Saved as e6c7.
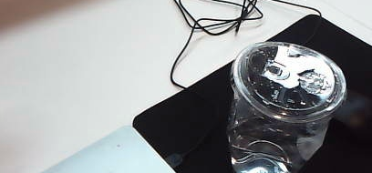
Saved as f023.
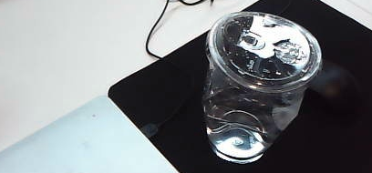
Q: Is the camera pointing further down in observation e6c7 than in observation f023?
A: no
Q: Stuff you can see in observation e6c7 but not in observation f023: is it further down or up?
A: up
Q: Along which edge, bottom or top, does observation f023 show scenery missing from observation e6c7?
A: bottom
